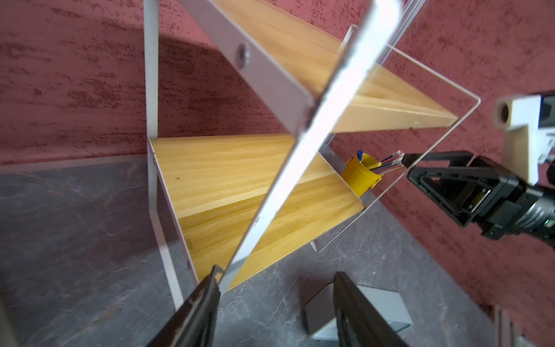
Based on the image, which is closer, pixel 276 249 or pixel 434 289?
pixel 276 249

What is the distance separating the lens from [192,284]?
0.996 ft

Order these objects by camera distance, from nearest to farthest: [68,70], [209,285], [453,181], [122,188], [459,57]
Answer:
1. [209,285]
2. [453,181]
3. [68,70]
4. [122,188]
5. [459,57]

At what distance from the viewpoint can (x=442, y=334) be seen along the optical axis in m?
0.432

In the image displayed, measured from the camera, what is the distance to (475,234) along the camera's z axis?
58.0cm

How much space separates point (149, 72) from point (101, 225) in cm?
24.8

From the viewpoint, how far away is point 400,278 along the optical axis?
1.617ft

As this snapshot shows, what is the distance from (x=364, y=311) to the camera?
0.069m

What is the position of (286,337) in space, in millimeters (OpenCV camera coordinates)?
(17, 245, 308)

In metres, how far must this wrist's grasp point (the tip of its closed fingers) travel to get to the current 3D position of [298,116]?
0.077

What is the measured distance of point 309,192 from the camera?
12.11 inches

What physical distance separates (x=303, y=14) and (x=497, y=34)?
1.671ft

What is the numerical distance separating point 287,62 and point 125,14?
1.152 ft

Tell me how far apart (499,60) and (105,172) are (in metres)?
0.945

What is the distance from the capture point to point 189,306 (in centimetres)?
7.3

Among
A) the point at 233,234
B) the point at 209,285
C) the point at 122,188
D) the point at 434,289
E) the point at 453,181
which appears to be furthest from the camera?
the point at 434,289

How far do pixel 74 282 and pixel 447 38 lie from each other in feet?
3.159

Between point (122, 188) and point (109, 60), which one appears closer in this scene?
point (109, 60)

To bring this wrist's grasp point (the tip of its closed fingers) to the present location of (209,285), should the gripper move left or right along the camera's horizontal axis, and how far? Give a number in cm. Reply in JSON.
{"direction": "left", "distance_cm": 3.0}

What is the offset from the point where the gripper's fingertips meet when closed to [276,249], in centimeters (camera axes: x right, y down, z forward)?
(0.1, 3.1, 12.3)

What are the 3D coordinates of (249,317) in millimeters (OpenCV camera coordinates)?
(-41, 214, 305)

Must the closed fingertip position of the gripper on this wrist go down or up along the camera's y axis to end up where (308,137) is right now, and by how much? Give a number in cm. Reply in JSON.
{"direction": "up", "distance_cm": 6.0}

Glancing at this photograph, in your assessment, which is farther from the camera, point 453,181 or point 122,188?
point 122,188

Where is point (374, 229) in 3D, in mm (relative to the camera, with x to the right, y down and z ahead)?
(297, 161, 584)

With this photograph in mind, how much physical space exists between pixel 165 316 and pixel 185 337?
0.270 m

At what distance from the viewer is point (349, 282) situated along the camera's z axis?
8.4 cm

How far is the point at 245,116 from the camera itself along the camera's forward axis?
1.804 feet
